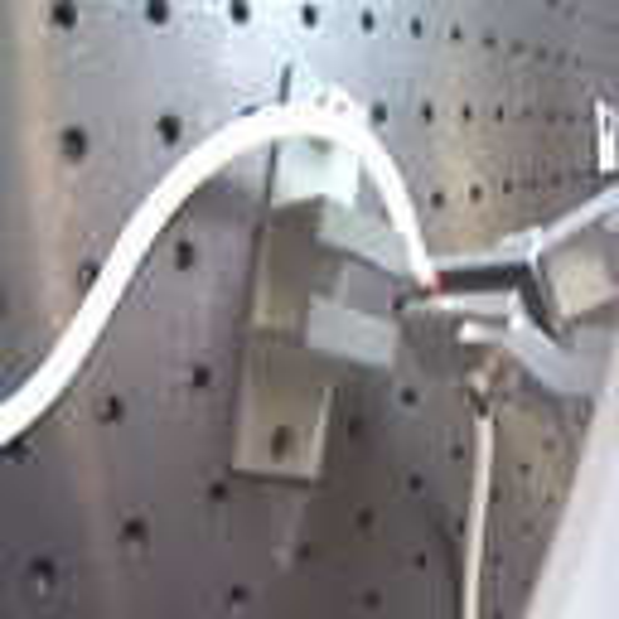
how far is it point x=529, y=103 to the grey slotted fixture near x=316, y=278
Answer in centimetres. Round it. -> approximately 14 centimeters
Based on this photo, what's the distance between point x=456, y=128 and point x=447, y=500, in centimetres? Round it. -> approximately 11 centimeters
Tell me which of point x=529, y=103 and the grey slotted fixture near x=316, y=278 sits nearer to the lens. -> the grey slotted fixture near x=316, y=278
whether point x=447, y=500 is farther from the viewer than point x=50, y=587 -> yes
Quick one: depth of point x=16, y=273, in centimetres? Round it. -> approximately 10 centimeters
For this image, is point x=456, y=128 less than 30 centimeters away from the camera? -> yes
